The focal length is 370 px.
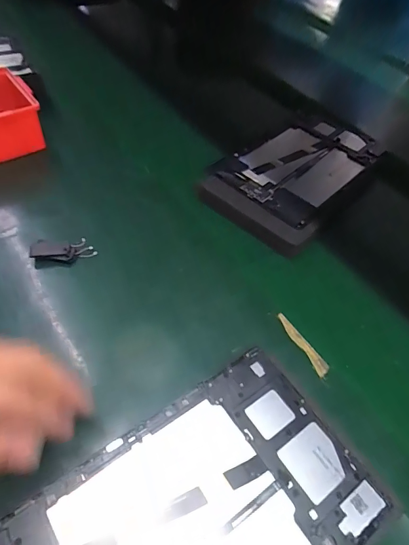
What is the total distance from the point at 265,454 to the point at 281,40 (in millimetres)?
1204

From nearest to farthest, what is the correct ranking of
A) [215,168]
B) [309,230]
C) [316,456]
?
[316,456] < [309,230] < [215,168]

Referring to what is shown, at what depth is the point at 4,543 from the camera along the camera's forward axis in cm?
23.3

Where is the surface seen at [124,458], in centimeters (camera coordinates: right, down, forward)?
(-5.8, 13.6, 27.2)

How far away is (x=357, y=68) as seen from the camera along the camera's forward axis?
1198 mm

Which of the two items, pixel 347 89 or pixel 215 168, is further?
pixel 347 89

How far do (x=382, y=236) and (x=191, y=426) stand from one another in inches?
15.28

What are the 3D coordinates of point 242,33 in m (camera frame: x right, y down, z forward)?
(0.108, -0.682, 1.063)

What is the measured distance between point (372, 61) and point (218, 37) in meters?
0.504

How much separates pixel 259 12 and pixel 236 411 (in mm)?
1090

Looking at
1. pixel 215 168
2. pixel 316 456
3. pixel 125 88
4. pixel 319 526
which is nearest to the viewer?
pixel 319 526

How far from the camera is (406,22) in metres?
1.090

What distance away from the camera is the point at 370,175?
508 mm

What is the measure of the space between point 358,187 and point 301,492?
0.384 metres

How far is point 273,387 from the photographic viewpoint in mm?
308

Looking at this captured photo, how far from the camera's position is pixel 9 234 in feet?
1.368

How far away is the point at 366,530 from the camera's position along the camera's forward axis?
25.5 cm

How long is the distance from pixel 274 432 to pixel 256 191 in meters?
0.287

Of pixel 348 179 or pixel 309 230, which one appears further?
pixel 348 179

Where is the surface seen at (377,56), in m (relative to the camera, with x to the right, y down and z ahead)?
(0.542, -0.678, 1.169)

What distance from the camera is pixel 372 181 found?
50.8 centimetres

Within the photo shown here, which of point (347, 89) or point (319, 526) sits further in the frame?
point (347, 89)

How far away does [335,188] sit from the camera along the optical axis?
19.11 inches
